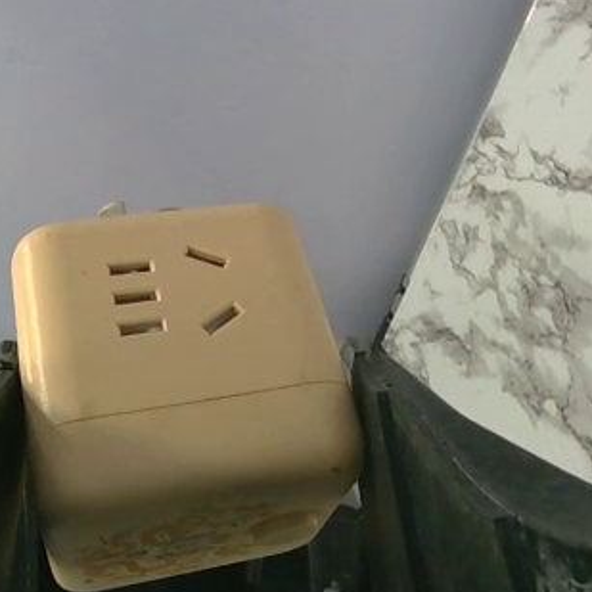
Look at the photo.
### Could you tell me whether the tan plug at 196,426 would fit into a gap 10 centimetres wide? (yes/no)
yes

